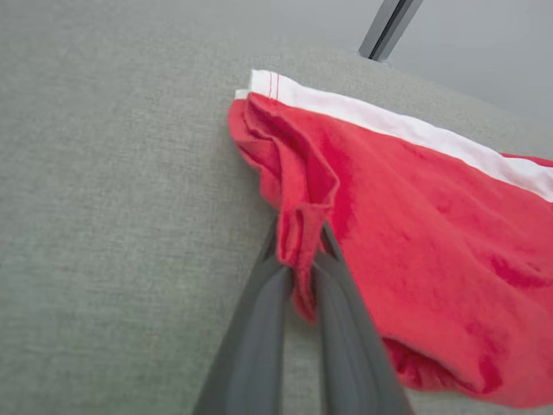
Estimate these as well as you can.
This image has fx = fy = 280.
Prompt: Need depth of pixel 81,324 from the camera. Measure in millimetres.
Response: 109mm or so.

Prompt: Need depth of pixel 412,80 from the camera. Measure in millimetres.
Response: 293mm or so.

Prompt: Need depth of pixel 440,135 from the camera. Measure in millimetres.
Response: 198mm or so.

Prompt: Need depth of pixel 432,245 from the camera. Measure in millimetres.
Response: 131mm or so.

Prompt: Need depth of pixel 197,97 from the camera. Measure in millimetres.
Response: 184mm or so.

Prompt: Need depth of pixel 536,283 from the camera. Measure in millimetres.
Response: 146mm or so.

